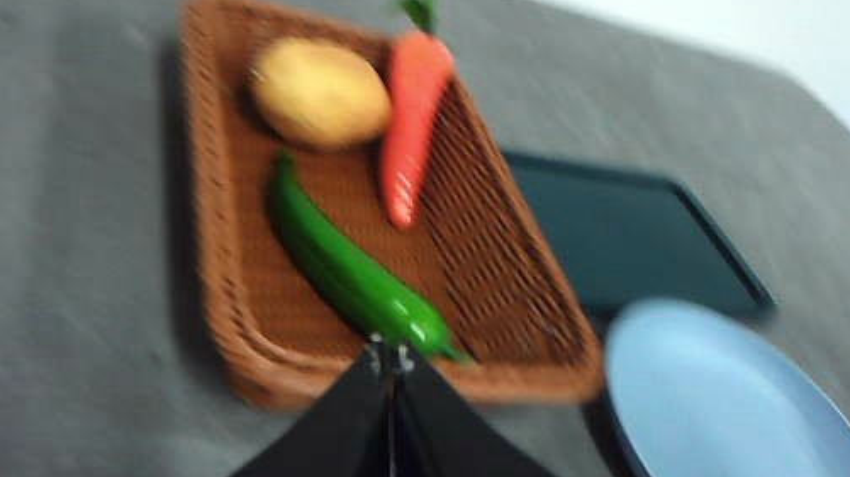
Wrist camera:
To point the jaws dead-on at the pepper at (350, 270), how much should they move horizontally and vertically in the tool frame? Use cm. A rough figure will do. Left by 2 centimetres, down by 9 centimetres.
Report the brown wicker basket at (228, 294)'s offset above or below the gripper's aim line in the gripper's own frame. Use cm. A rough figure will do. Down by 7 centimetres.
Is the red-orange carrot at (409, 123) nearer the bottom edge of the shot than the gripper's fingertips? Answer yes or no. No.
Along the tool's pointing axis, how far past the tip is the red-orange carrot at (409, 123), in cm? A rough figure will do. 35 centimetres.
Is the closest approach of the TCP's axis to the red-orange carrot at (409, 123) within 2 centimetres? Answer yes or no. No.
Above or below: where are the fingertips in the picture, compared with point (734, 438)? Above.
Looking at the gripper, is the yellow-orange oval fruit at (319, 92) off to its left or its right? Left.
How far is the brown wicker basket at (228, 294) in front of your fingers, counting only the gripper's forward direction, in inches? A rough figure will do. 6 inches.
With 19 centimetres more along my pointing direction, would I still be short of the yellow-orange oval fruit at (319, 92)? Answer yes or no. Yes.
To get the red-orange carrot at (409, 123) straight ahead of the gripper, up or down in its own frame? Down.
